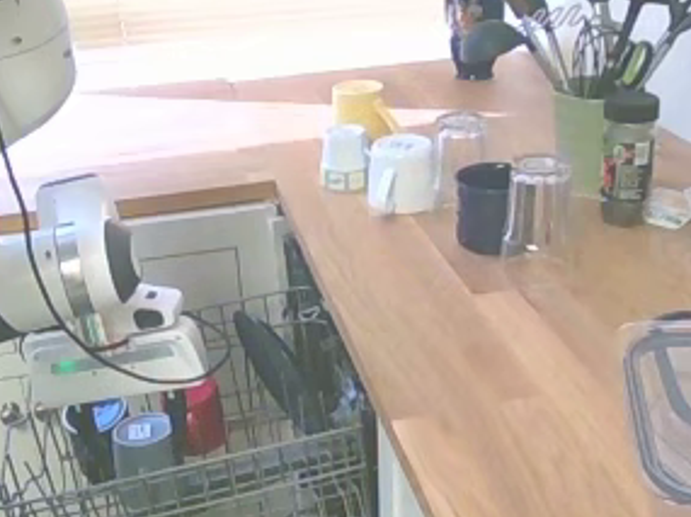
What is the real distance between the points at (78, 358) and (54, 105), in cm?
35.6
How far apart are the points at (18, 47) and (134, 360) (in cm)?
41.0
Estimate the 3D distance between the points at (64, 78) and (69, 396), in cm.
42.0
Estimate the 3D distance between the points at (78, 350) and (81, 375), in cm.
2.9
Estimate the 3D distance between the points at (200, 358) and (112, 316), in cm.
10.7
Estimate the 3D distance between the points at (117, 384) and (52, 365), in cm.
7.7
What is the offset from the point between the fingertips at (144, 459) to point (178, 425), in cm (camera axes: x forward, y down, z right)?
-2.8, -4.6, 4.4
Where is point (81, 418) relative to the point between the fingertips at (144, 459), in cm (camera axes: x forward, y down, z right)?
-2.3, -5.3, -6.8
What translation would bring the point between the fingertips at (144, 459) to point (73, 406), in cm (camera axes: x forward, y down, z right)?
-2.7, -6.8, -7.5
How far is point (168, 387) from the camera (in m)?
1.073
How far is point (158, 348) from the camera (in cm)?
105.5
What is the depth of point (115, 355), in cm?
106.0
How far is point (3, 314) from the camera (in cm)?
90.8
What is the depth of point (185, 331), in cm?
104.2
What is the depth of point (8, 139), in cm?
82.0
